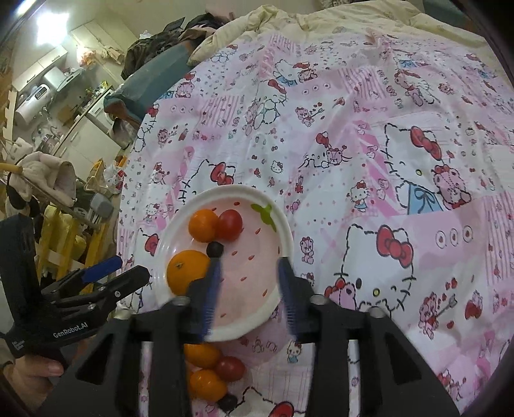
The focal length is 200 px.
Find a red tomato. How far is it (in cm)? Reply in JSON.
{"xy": [229, 229], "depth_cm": 23.8}
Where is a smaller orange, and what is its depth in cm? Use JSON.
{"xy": [202, 225], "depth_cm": 24.4}
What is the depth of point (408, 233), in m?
0.148
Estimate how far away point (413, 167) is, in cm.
17.1
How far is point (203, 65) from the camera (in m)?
0.434
